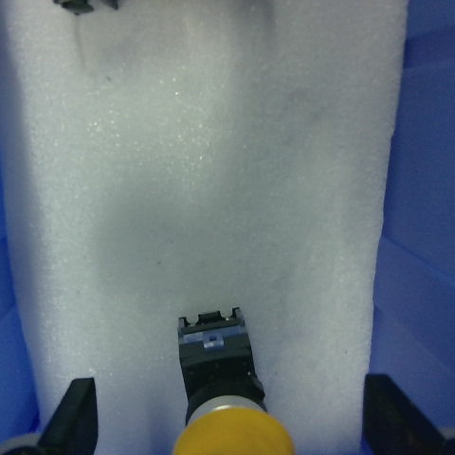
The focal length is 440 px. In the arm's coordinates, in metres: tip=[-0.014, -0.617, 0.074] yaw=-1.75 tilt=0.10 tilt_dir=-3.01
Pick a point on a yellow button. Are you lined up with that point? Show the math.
Yellow button: at (234, 430)
Spot straight below the gripper: (226, 386)
Offset right in the picture: about 0.000 m
Offset up in the picture: about 0.001 m
Picture right, in the arm's axes = (cos(yaw), sin(yaw)) = (cos(-1.75), sin(-1.75)) = (-0.178, -0.984)
Picture up, in the arm's axes = (-sin(yaw), cos(yaw)) = (0.984, -0.178)
Move = offset right * picture right + offset up * picture up = 0.000 * (-0.178, -0.984) + 0.001 * (0.984, -0.178) = (0.001, 0.000) m
New position = tip + move = (-0.014, -0.617) + (0.001, 0.000) = (-0.013, -0.617) m
Distance to move = sqrt(0.001^2 + 0.000^2) = 0.001 m
Lined up (within 0.02 m)? 0.001 < 0.02, so yes
